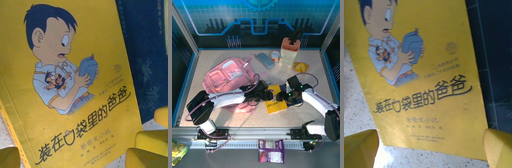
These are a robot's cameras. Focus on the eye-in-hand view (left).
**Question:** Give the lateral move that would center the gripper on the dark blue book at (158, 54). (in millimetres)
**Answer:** 117 mm right

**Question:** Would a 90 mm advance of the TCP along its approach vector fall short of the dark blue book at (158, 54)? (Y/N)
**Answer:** Y

